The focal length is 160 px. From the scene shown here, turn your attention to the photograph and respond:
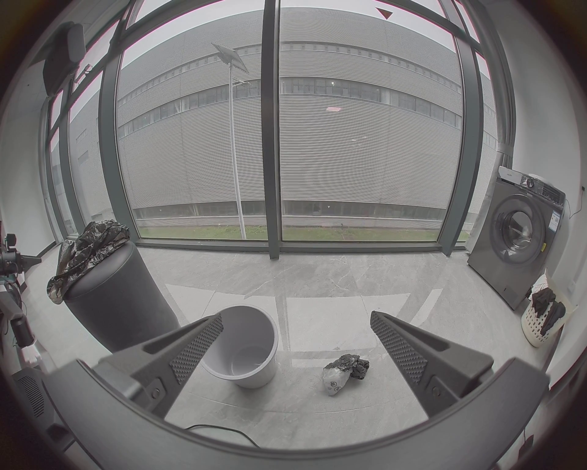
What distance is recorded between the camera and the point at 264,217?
42.85 inches

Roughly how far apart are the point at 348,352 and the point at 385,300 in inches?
14.53

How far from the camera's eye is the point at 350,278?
894mm

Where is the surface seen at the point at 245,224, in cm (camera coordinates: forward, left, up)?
(111.4, 34.3, 8.7)

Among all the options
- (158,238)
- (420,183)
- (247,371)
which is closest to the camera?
(247,371)

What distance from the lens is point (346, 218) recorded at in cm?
107.7

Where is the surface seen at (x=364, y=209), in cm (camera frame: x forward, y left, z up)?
(104.1, -49.8, 19.0)

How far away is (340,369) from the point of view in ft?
1.36

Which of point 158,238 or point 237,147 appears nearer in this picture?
point 237,147

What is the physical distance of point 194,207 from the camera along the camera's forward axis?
104.6cm

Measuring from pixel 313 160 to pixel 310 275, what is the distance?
68.7cm

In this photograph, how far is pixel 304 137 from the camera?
0.83 metres

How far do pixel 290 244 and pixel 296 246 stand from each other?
4.5 centimetres

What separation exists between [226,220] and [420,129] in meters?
1.50

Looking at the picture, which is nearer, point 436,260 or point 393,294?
point 393,294

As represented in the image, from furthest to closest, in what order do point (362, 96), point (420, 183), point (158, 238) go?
point (158, 238)
point (420, 183)
point (362, 96)

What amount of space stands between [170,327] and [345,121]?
132.9 centimetres

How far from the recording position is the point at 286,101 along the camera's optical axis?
727 mm

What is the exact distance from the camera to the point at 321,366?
1.600 feet

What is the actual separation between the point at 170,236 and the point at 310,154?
130.3 centimetres

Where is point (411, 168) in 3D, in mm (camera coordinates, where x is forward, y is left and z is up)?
(881, -816, 469)

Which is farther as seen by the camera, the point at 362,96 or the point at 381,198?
the point at 381,198

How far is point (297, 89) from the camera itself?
2.276ft
